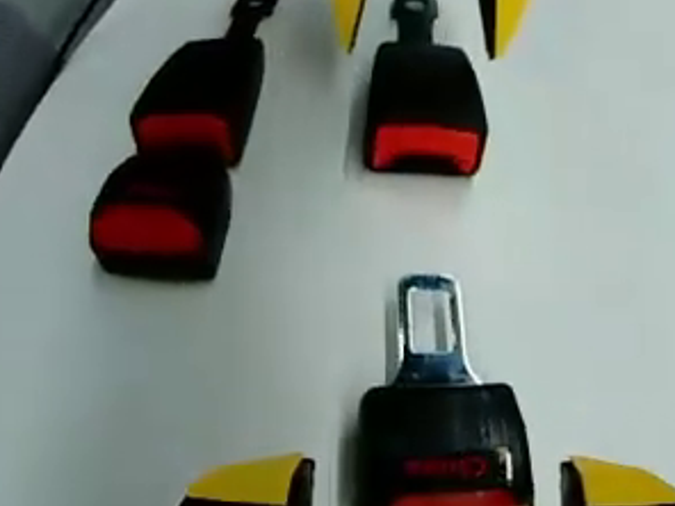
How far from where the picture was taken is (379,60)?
212mm

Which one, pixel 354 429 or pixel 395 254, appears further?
pixel 395 254

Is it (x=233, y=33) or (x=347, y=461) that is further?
(x=233, y=33)

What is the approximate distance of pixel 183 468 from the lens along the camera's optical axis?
0.489ft

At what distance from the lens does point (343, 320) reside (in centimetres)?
17.6

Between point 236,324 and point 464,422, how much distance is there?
0.296 feet

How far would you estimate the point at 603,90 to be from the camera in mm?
244

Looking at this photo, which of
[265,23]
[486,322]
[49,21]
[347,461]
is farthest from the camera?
[49,21]

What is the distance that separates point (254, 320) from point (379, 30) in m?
0.19

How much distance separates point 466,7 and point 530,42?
5.1 centimetres

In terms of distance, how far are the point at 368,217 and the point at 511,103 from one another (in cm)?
10.8

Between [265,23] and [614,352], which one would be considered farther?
[265,23]

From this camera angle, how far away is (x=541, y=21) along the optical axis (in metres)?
0.28

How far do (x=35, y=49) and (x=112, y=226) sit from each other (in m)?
0.25

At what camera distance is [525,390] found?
6.27 inches

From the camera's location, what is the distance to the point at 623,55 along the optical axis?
264mm

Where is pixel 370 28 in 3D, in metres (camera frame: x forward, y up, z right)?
(0.270, 0.135, 0.017)

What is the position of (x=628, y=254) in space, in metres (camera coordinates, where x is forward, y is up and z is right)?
(0.186, -0.002, 0.127)

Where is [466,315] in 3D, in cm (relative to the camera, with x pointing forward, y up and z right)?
(17.6, -2.4, 4.8)

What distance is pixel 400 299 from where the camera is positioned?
17.1 cm

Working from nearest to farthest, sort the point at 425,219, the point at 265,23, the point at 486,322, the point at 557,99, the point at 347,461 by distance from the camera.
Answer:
the point at 347,461, the point at 486,322, the point at 425,219, the point at 557,99, the point at 265,23

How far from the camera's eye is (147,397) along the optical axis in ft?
0.53

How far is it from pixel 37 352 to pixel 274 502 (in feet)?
0.46
